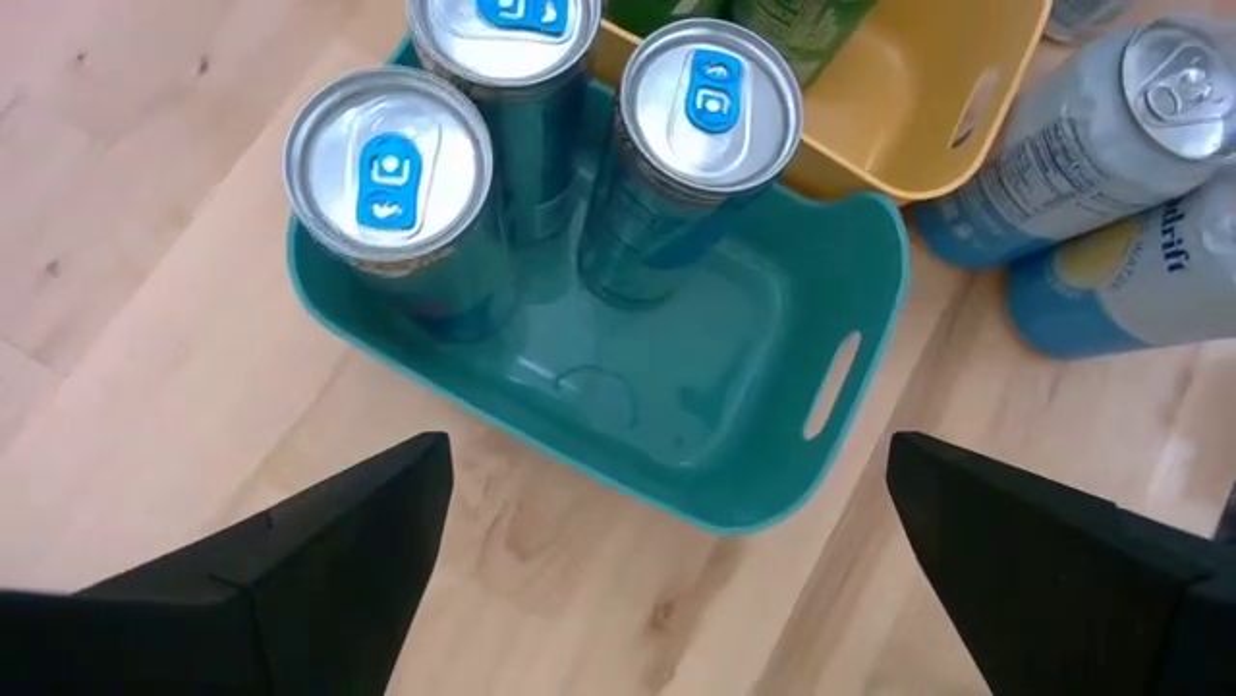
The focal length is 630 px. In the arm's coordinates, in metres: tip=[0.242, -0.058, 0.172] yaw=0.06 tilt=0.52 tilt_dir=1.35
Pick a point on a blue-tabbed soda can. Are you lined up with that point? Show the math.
Blue-tabbed soda can: pixel (705, 134)
Going straight down, the gripper lands at: (597, 455)
Gap right in the image ≈ 0.020 m
Gap up in the image ≈ 0.089 m
Image right, in the arm's axes = (cos(yaw), sin(yaw)) = (cos(0.06), sin(0.06)) = (0.998, 0.060)
Image up, in the arm's axes = (-sin(yaw), cos(yaw)) = (-0.060, 0.998)
Move = gap right * image right + gap up * image up = 0.020 * (0.998, 0.060) + 0.089 * (-0.060, 0.998) = (0.015, 0.090) m
Goal = tip + move = (0.242, -0.058) + (0.015, 0.090) = (0.257, 0.032) m
Distance to move = sqrt(0.015^2 + 0.090^2) = 0.091 m
Lined up (within 0.02 m)? 0.091 >= 0.02, so no
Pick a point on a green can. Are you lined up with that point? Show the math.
Green can: pixel (800, 37)
Going straight down, the gripper lands at: (597, 455)
Gap right in the image ≈ 0.085 m
Gap up in the image ≈ 0.176 m
Image right, in the arm's axes = (cos(yaw), sin(yaw)) = (cos(0.06), sin(0.06)) = (0.998, 0.060)
Image up, in the arm's axes = (-sin(yaw), cos(yaw)) = (-0.060, 0.998)
Move = gap right * image right + gap up * image up = 0.085 * (0.998, 0.060) + 0.176 * (-0.060, 0.998) = (0.074, 0.181) m
Goal = tip + move = (0.242, -0.058) + (0.074, 0.181) = (0.316, 0.123) m
Distance to move = sqrt(0.074^2 + 0.181^2) = 0.196 m
Lined up (within 0.02 m)? 0.196 >= 0.02, so no
